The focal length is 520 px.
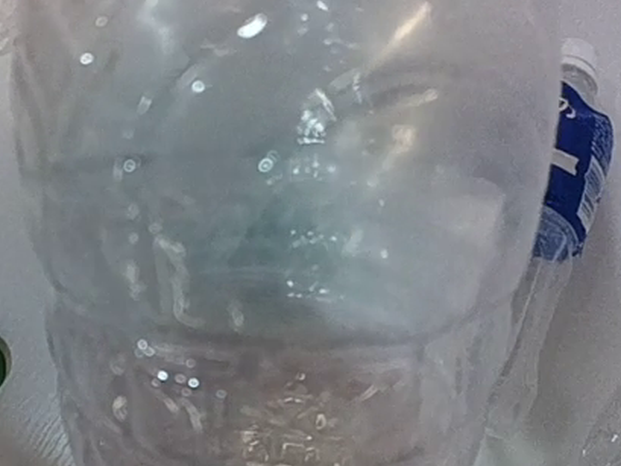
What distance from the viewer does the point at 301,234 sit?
0.847 feet

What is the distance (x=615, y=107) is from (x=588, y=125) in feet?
0.35

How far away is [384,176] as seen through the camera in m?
0.27

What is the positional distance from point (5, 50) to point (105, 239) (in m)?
0.14

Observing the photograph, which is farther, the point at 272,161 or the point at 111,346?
the point at 272,161

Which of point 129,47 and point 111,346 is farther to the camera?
point 129,47

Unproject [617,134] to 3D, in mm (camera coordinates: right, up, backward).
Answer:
(200, 63, -293)

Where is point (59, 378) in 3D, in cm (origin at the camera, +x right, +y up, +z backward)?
(-12.4, -7.3, -23.0)

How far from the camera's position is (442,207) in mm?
273

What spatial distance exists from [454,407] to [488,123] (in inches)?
6.26

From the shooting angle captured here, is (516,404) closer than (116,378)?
No

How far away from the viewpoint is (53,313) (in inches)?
9.29

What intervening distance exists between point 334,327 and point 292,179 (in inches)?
3.03

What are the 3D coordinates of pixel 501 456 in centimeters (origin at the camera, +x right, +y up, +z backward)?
(10.6, -11.9, -25.1)

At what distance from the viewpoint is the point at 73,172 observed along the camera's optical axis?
25.0cm

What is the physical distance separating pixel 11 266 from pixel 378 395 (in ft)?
0.66

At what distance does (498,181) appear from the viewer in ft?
0.92

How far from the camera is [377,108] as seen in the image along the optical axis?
0.916ft

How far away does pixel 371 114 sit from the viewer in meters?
0.28

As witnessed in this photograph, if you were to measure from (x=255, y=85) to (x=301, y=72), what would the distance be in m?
0.03

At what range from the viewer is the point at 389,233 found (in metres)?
0.27
